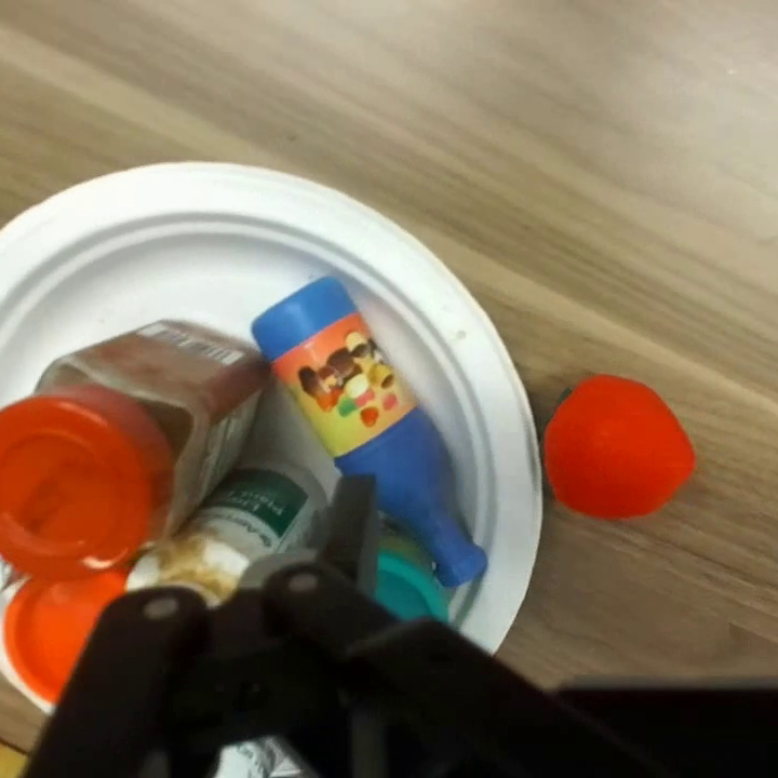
Operator: which way does the cartoon label seen at 354,398 need to move to get to the orange lid seen at 66,463? left or right?
Robot: left
Operator: Compared with the white plate seen at 191,239, which side is the cartoon label seen at 354,398 on in the image, left or right?
Robot: right
Operator: To drag the cartoon label seen at 354,398 across to the white plate seen at 191,239, does it go up or down in the image?
Robot: up
Operator: Is the cartoon label seen at 354,398 too wide to be grasped by fingers that can open only to 20 millimetres?
Robot: yes
Operator: Is the white plate seen at 191,239 farther from the camera or closer to it than the orange lid seen at 66,463?
Robot: farther
Operator: I need the image direction: is the white plate seen at 191,239 up or down from the orange lid seen at 66,463 in this shot?
Robot: up
